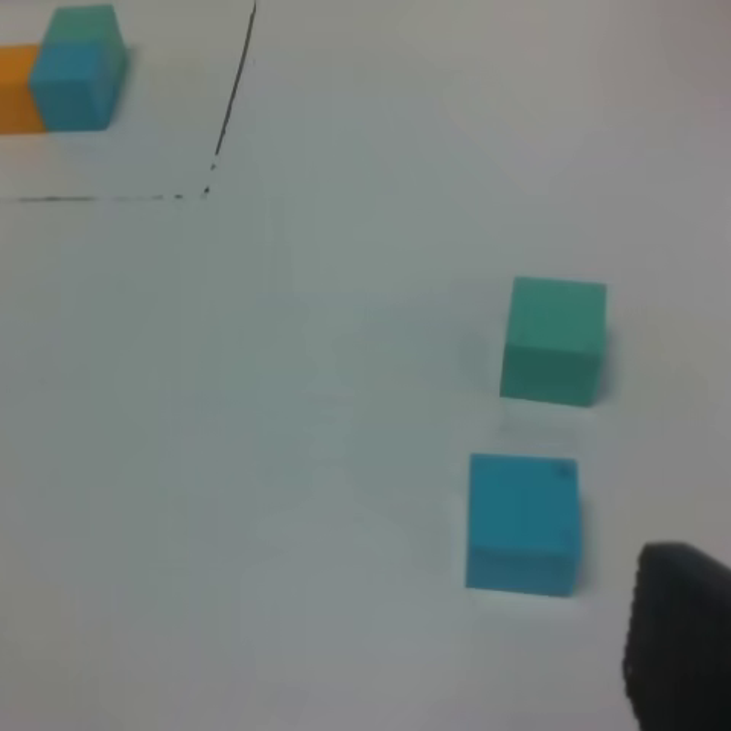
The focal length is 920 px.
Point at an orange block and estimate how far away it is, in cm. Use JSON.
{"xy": [0, 76], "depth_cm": 56.4}
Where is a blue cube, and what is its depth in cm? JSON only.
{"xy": [524, 498], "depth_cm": 35.3}
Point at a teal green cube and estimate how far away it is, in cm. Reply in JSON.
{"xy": [558, 316], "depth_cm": 40.0}
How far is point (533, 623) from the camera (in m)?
0.359
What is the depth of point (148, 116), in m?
0.590
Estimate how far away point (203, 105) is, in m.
0.591
